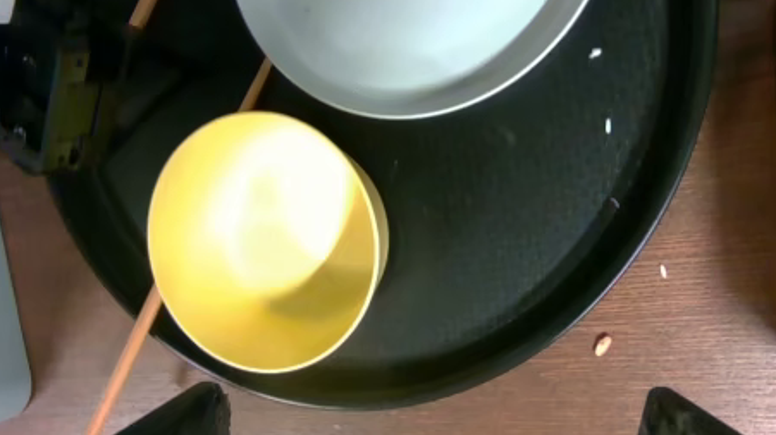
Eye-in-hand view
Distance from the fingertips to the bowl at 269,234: two hundred twenty-six millimetres.
